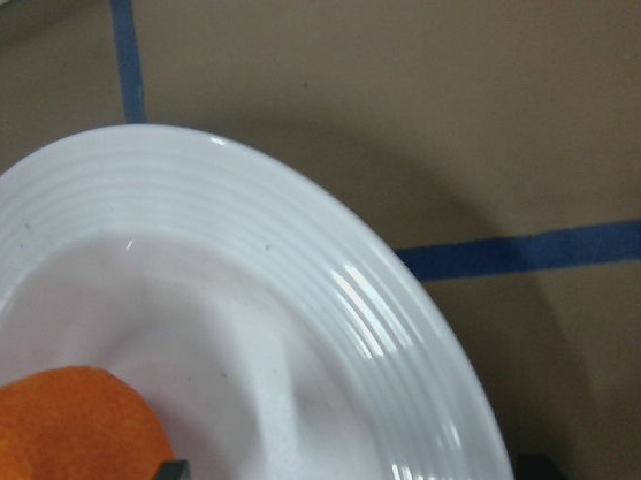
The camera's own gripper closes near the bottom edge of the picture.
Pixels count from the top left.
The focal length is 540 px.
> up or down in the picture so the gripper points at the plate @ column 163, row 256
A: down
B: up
B
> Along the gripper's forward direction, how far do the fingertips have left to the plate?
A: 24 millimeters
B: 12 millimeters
B
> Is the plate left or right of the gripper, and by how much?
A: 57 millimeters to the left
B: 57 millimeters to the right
A
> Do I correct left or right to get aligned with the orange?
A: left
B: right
A
